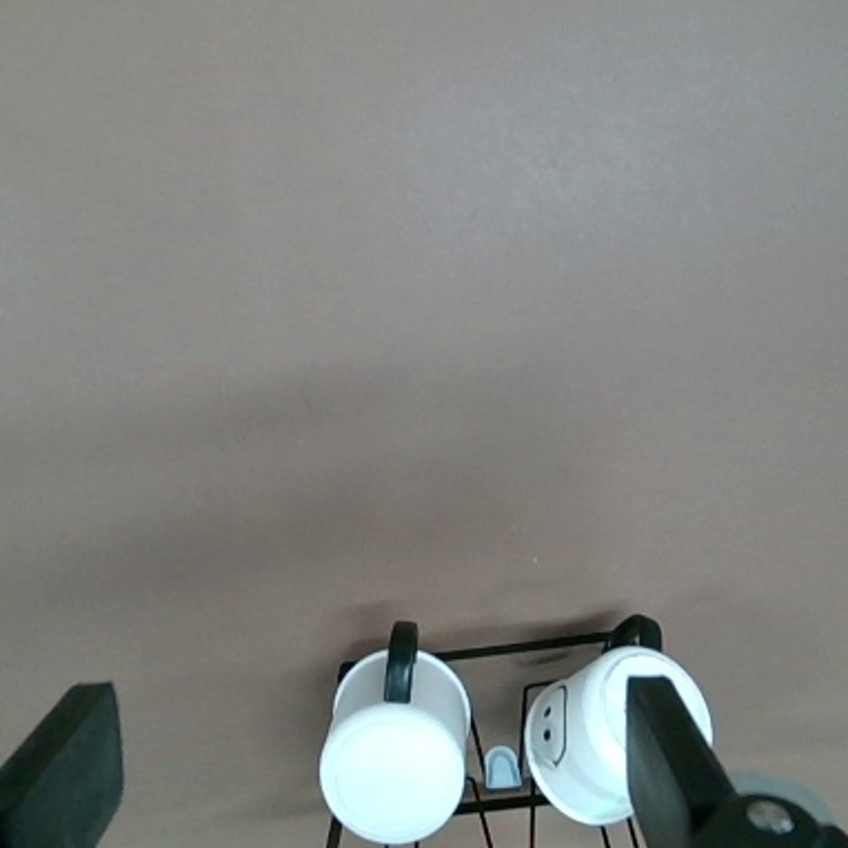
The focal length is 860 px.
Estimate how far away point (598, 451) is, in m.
0.632
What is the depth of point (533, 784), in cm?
59.7
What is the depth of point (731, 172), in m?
0.598
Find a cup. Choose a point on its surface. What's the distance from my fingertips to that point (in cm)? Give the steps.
Where the fingertips would meet: pixel (375, 693), depth ≈ 16.4 cm
Cup: pixel (394, 753), depth ≈ 50.3 cm
Ahead = object depth − fingertip depth = 50.3 − 16.4 = 33.9 cm
Right of the fingertips ≈ -1.1 cm
Down from the fingertips ≈ 16.0 cm
Straight-line distance = √(ahead² + right² + down²) = √(33.9² + (-1.1)² + 16.0²) = 37.5 cm
